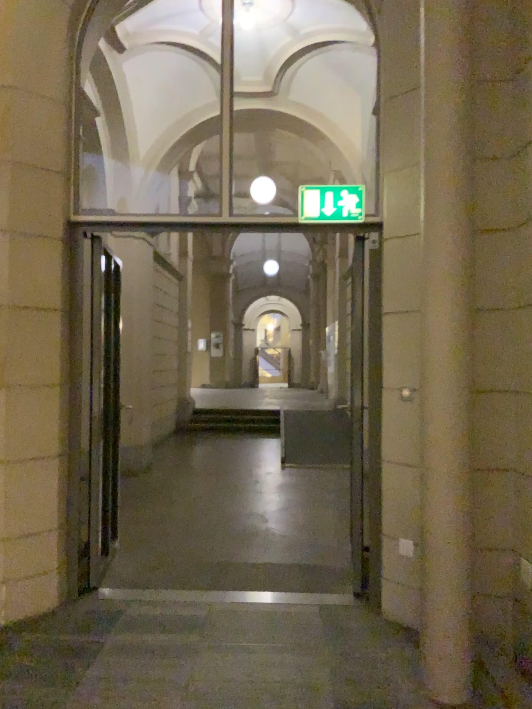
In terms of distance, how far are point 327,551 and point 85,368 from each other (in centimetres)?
205

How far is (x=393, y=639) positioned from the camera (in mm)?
2854

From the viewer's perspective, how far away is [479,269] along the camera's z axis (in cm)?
299

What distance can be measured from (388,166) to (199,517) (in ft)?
10.1

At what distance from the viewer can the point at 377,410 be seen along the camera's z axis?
3.47 metres

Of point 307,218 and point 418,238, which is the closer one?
point 418,238

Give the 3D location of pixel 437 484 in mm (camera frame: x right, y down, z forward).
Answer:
(701, 560, 2400)

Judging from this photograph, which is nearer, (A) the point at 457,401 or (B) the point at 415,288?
(A) the point at 457,401

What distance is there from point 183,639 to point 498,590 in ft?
5.14

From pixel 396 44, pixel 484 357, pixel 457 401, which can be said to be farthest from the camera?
pixel 396 44

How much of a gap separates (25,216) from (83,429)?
125cm

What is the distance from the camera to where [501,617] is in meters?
2.95

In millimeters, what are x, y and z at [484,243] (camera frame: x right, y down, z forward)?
(1112, -521, 2990)

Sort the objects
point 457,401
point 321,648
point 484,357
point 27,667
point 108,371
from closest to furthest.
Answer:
point 457,401 → point 27,667 → point 321,648 → point 484,357 → point 108,371

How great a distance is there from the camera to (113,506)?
13.1 ft

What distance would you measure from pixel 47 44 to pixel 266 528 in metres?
3.53

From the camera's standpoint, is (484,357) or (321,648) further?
(484,357)

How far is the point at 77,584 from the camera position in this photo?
3346 mm

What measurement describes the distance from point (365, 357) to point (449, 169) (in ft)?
4.31

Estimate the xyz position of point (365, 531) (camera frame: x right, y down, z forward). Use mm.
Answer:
(593, 1087, 3477)

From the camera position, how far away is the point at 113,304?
155 inches

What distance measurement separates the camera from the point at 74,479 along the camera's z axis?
3.38 m

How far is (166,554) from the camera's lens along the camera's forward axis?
13.0ft
